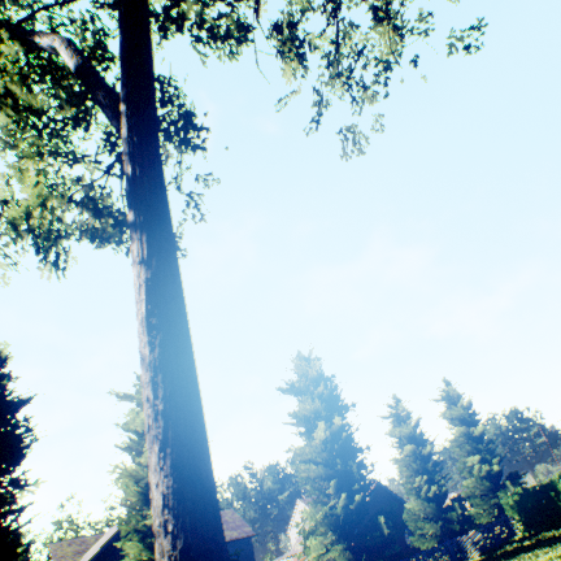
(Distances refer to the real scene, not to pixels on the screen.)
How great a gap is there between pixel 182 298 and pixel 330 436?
19914mm

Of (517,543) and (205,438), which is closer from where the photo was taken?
(205,438)

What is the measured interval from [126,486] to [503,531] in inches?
896

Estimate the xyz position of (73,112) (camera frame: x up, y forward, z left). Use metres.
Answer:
(2.88, 8.28, 3.58)

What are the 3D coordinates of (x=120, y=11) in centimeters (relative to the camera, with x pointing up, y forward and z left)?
(390, 702, 229)

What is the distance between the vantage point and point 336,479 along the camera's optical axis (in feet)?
66.7

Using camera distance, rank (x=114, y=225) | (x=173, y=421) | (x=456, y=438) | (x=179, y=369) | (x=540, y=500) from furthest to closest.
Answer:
(x=456, y=438)
(x=540, y=500)
(x=114, y=225)
(x=179, y=369)
(x=173, y=421)

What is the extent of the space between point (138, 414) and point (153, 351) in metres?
17.0

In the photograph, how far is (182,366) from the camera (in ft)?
14.9

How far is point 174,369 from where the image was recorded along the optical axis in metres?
4.46

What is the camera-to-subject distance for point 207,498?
3857 mm

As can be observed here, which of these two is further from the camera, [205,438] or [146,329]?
[146,329]

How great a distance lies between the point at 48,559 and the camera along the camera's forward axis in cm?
4456

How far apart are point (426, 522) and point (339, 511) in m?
7.32

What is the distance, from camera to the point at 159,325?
15.5 feet

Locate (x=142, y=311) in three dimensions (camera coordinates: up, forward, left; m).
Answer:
(-0.38, 4.86, 1.51)

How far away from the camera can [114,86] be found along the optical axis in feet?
31.5

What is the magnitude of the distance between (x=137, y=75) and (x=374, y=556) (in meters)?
20.8

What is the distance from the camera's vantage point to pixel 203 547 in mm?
3554

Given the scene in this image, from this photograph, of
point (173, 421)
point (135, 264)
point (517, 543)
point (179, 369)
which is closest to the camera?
point (173, 421)

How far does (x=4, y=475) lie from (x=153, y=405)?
1326cm

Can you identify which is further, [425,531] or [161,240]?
[425,531]

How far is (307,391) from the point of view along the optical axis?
24.5m
